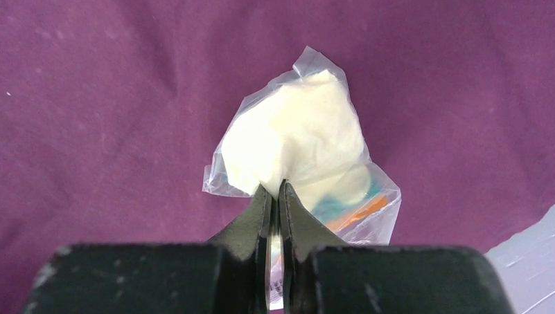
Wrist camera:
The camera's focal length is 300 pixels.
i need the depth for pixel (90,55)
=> 0.120 meters
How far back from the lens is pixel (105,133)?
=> 0.138 meters
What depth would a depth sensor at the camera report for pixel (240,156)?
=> 0.133 meters
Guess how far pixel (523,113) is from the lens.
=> 0.176 meters
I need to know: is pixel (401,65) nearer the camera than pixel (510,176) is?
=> yes
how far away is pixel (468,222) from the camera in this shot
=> 0.223 meters
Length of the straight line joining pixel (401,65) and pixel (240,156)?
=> 0.090 meters
